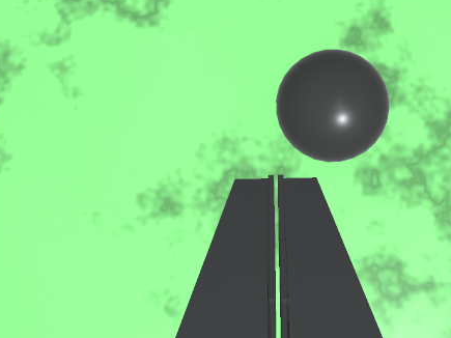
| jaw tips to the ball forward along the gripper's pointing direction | 4.8 centimeters. |
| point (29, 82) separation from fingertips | 13.7 centimeters. |
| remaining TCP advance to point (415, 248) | 3.9 centimeters. |
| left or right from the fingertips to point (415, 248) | Right. |
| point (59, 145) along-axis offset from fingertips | 7.2 centimeters. |
